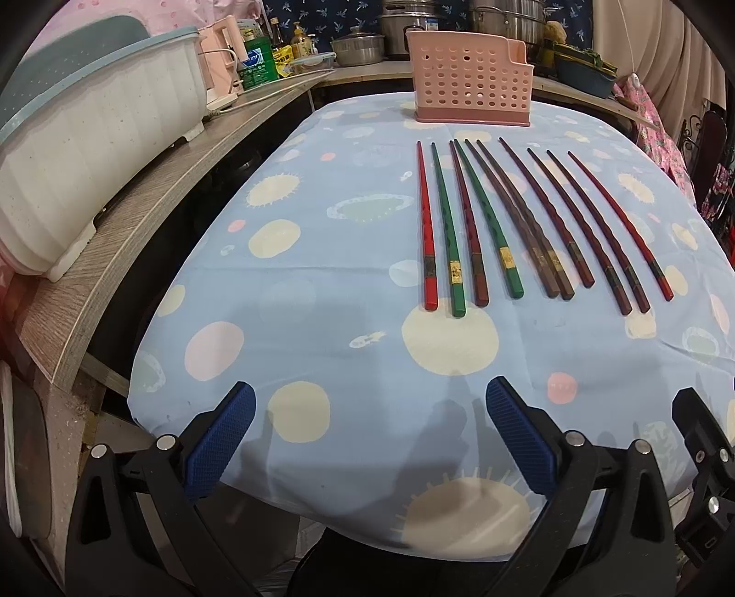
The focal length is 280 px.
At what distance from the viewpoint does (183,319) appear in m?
0.188

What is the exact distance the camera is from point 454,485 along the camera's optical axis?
103 millimetres

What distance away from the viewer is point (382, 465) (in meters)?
0.114

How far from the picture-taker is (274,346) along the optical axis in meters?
0.163

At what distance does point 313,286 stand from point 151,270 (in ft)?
1.880

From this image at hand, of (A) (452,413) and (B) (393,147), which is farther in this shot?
(B) (393,147)

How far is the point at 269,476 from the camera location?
0.115 metres

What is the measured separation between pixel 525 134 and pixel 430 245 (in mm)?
285

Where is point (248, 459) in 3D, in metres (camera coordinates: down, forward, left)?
(0.085, 0.121, 0.063)

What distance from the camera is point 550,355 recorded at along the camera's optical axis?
5.19 inches

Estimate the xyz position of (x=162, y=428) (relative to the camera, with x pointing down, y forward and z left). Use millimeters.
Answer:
(86, 134, 136)

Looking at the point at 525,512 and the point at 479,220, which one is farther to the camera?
the point at 479,220

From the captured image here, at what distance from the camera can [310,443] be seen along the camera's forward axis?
12.4cm

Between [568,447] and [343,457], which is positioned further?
[343,457]

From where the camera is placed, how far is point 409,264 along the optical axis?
0.187m

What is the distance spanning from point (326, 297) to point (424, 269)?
66mm

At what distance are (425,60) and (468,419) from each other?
16.24 inches
